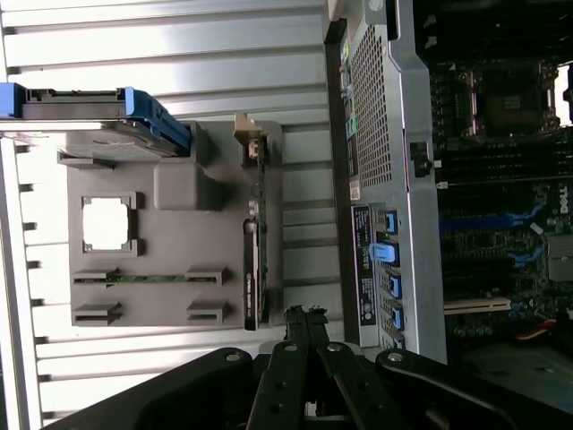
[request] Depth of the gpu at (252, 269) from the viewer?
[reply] 28.6 centimeters
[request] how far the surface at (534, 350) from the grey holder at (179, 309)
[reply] 34.5 centimeters
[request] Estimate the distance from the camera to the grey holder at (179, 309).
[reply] 35.9 centimeters
